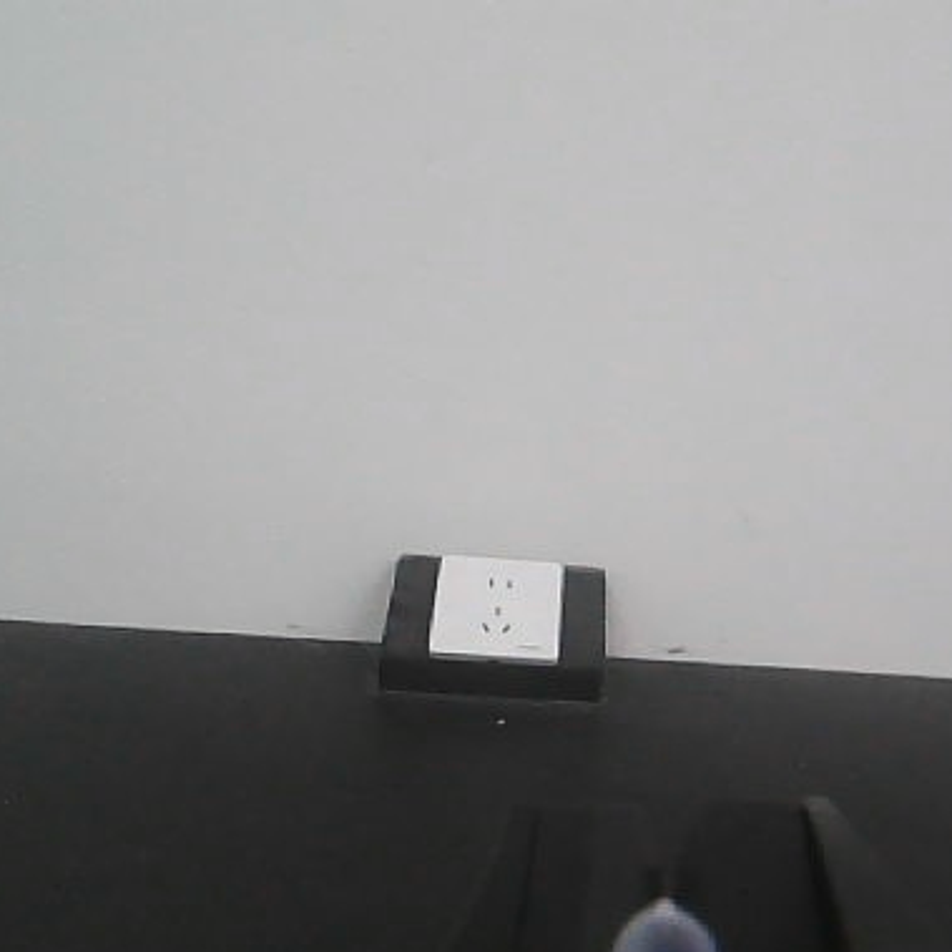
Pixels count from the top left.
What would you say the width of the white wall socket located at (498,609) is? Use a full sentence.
The real width of the white wall socket located at (498,609) is roughly 8.4 cm.
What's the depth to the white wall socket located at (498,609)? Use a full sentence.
Looking through the camera, the white wall socket located at (498,609) is about 83.0 cm away.
